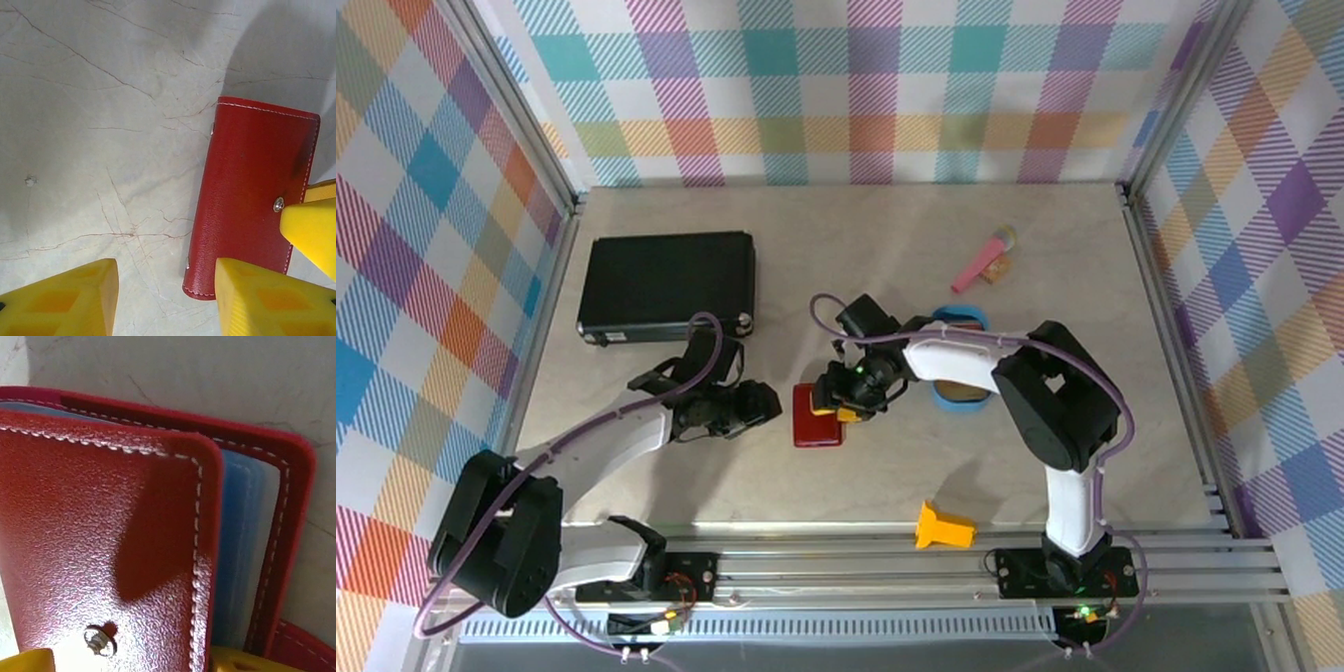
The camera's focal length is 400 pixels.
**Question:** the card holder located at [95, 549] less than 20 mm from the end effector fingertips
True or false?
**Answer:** False.

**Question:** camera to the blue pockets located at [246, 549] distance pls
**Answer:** 71 mm.

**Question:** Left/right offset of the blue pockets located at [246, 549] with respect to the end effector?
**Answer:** 21 mm right.

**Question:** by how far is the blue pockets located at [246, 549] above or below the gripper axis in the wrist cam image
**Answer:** 37 mm up.

